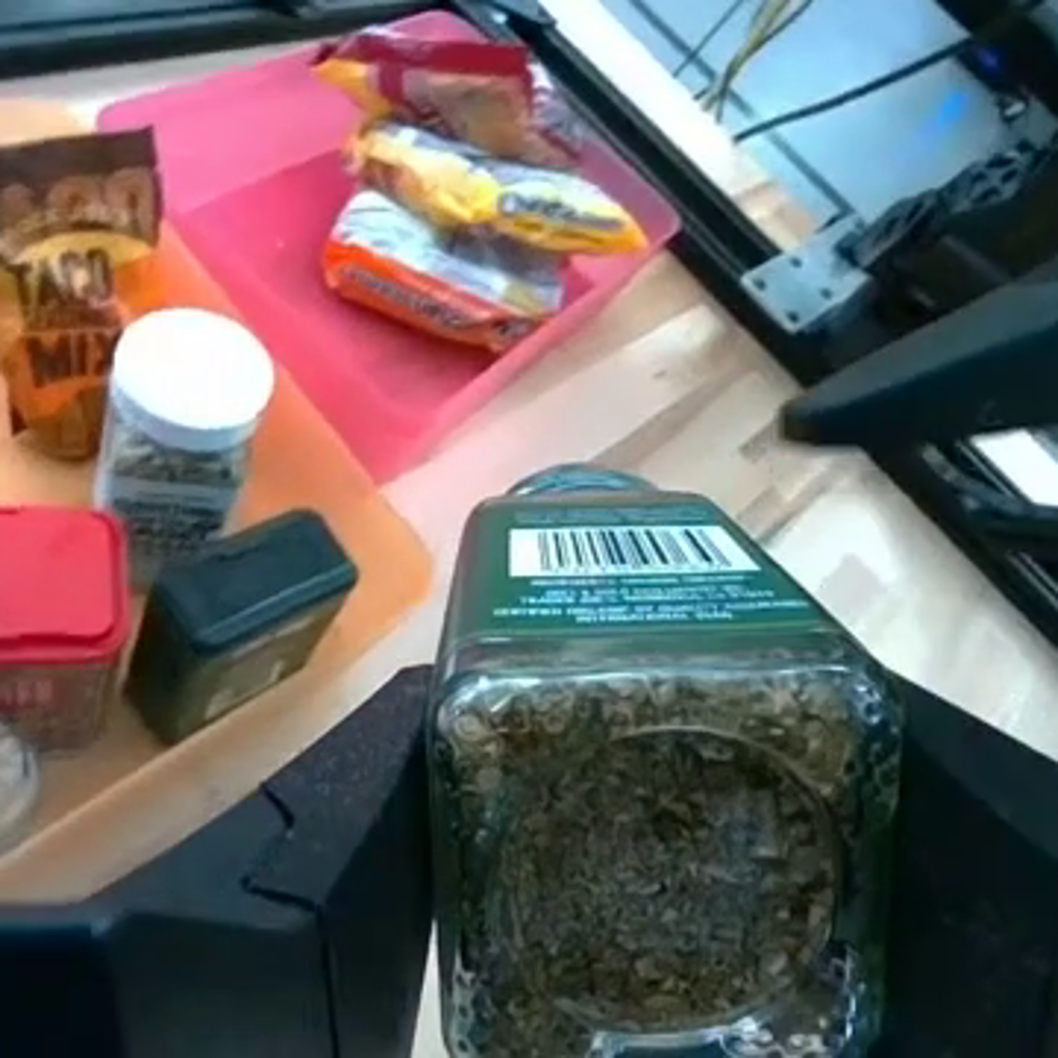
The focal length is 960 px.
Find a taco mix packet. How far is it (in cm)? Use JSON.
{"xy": [30, 210], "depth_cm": 29.9}
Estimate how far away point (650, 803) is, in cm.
8.3
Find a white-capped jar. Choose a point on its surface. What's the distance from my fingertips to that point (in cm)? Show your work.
Where the fingertips would meet: pixel (634, 704), depth ≈ 11.0 cm
White-capped jar: pixel (195, 371), depth ≈ 28.0 cm
Ahead = object depth - fingertip depth = 28.0 - 11.0 = 17.0 cm
Right of the fingertips ≈ -11.4 cm
Down from the fingertips ≈ -6.8 cm
Distance = sqrt(ahead^2 + right^2 + down^2) = sqrt(17.0^2 + (-11.4)^2 + (-6.8)^2) = 21.6 cm
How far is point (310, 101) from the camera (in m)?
0.49
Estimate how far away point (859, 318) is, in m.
0.60
